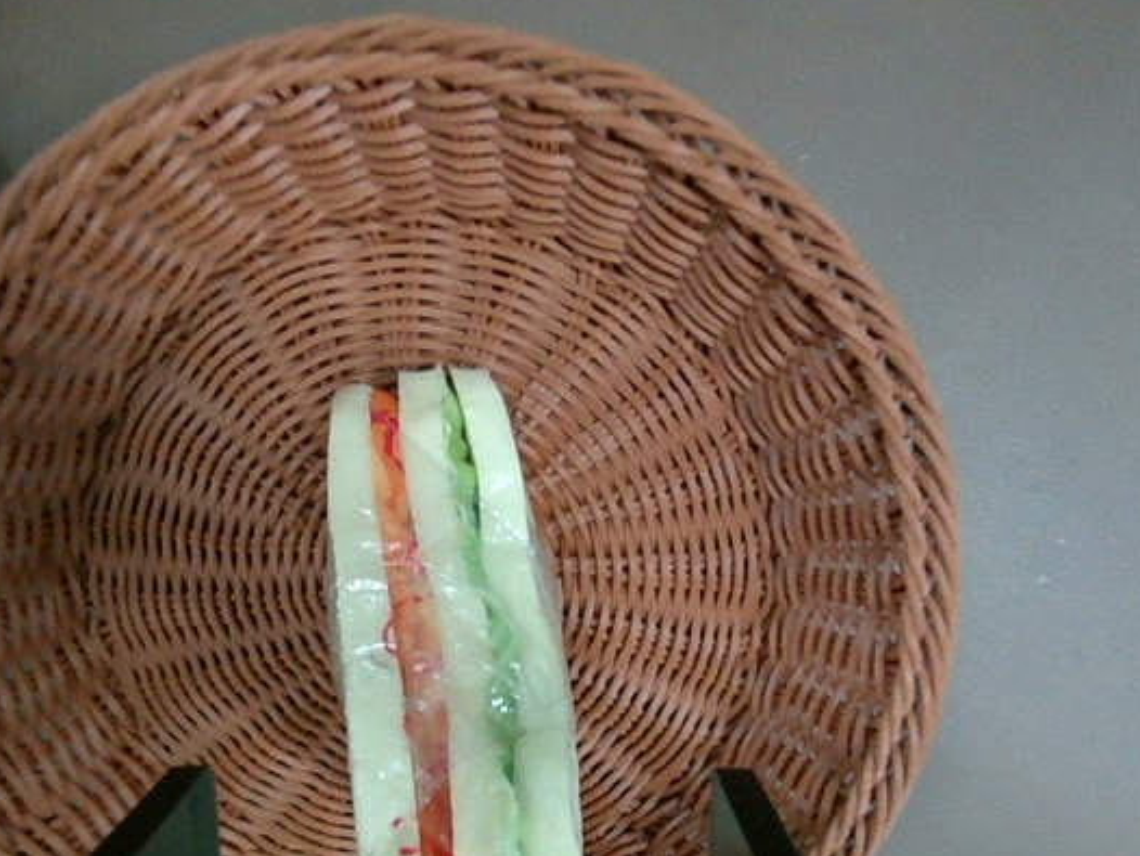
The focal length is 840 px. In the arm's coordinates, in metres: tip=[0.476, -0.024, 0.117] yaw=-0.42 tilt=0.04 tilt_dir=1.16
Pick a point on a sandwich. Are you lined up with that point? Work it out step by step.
Sandwich: at (451, 679)
Spot straight below the gripper: (473, 765)
Gap right in the picture ≈ -0.005 m
Gap up in the picture ≈ 0.014 m
Picture right, in the arm's axes = (cos(yaw), sin(yaw)) = (cos(-0.42), sin(-0.42)) = (0.913, -0.408)
Picture up, in the arm's axes = (-sin(yaw), cos(yaw)) = (0.408, 0.913)
Move = gap right × picture right + gap up × picture up = -0.005 × (0.913, -0.408) + 0.014 × (0.408, 0.913) = (0.001, 0.015) m
Goal = tip + move = (0.476, -0.024) + (0.001, 0.015) = (0.477, -0.009) m
Distance to move = √(0.001² + 0.015²) = 0.015 m
Lined up (within 0.02 m)? 0.015 < 0.02, so yes
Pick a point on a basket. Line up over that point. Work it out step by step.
Basket: at (118, 419)
Spot straight below the gripper: (473, 765)
Gap right in the picture ≈ -0.115 m
Gap up in the picture ≈ 0.071 m
Picture right, in the arm's axes = (cos(yaw), sin(yaw)) = (cos(-0.42), sin(-0.42)) = (0.913, -0.408)
Picture up, in the arm's axes = (-sin(yaw), cos(yaw)) = (0.408, 0.913)
Move = gap right × picture right + gap up × picture up = -0.115 × (0.913, -0.408) + 0.071 × (0.408, 0.913) = (-0.076, 0.112) m
Goal = tip + move = (0.476, -0.024) + (-0.076, 0.112) = (0.400, 0.088) m
Distance to move = √((-0.076)² + 0.112²) = 0.135 m
Lined up before the move (within 0.02 m)? 0.135 ≥ 0.02, so no
